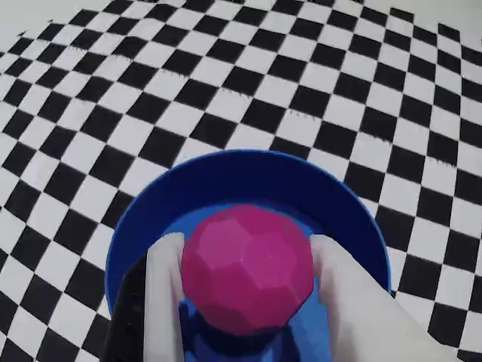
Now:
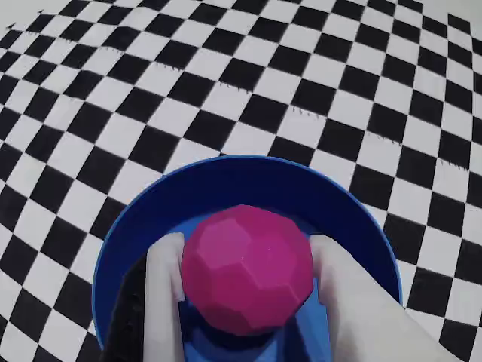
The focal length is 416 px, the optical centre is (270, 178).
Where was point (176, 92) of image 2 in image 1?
[182, 96]
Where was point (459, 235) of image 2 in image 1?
[447, 226]
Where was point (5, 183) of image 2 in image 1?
[19, 178]
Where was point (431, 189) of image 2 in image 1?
[420, 184]
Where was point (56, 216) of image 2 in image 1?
[69, 208]
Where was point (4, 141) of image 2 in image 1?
[18, 140]
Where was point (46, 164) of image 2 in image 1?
[59, 161]
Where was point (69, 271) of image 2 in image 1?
[81, 257]
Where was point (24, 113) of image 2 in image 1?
[37, 115]
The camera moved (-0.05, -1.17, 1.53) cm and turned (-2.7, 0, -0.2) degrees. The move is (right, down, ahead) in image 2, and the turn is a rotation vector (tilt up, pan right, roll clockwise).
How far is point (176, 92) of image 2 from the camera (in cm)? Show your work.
Same point in image 1: (182, 96)
Lens distortion: small
Without the rotation = (182, 96) rotated by (2.7, 0, 0.2) degrees = (181, 75)
Disparity in y = 75 - 92 = -17 px
Pixels from centre = 75 - 178 = -103 px
Depth = (focal length * move down - pixels from centre * move ahead) / disparity = (416 * (-1.17) - (-103) * 1.53) / (-17) = (-486.72 - (-157.59)) / (-17) = -329.13 / (-17) = 19.4 cm
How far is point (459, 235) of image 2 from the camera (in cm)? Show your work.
Same point in image 1: (447, 226)
Lens distortion: too large to triangulate
Depth ~ 17.7 cm
